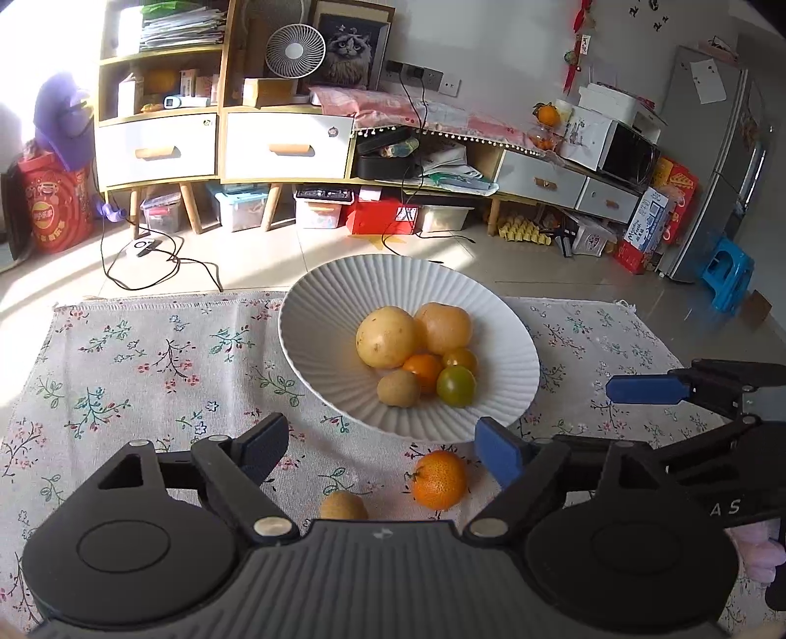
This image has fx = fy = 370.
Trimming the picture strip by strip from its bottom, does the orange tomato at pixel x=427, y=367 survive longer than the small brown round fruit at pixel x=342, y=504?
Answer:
yes
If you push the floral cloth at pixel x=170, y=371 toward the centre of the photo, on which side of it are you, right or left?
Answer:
left
